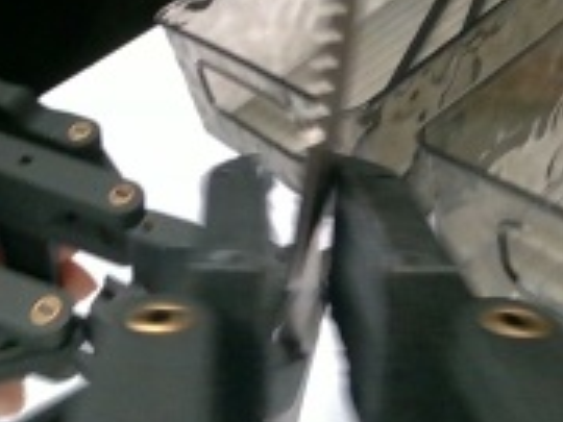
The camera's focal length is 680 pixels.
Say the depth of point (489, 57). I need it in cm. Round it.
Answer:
27 centimeters
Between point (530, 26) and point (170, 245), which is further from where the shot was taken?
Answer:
point (530, 26)
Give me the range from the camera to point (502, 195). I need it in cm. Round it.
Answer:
20 centimeters
